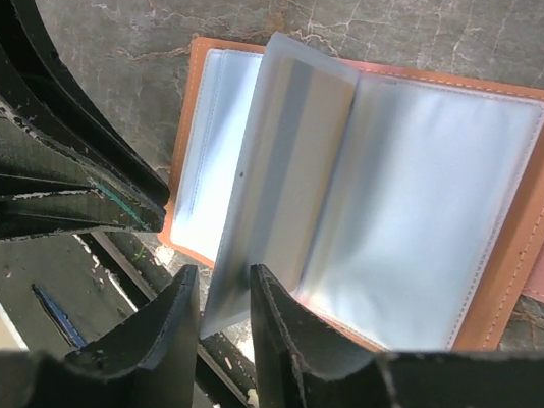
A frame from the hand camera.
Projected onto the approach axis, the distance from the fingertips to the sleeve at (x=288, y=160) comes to 2.6 centimeters.
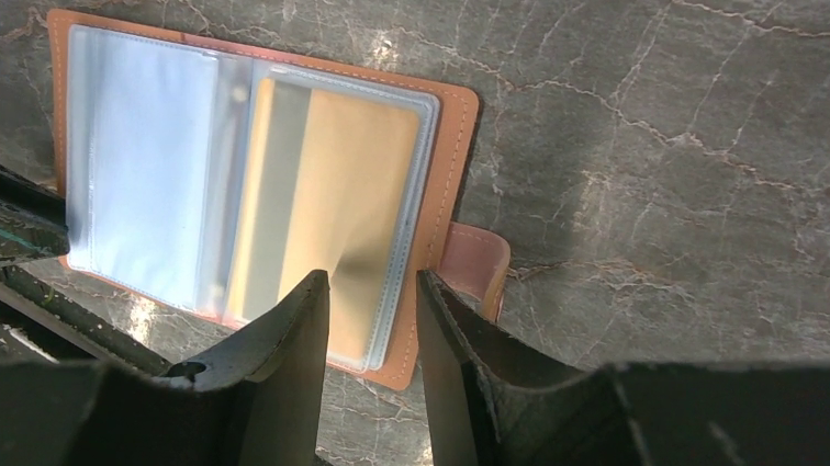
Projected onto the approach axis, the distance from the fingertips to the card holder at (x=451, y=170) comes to 2.3 centimeters.
